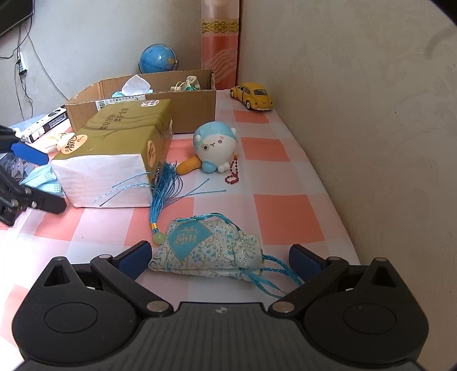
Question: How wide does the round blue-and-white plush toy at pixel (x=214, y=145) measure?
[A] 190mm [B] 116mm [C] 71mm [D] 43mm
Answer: D

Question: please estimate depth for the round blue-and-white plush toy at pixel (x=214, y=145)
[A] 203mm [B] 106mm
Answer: A

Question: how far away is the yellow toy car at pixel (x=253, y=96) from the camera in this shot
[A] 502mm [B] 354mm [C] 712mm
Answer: B

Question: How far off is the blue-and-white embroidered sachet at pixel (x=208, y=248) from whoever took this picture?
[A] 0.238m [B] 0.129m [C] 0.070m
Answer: B

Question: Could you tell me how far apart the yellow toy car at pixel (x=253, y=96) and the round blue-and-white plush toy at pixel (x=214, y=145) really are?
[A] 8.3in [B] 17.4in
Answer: A

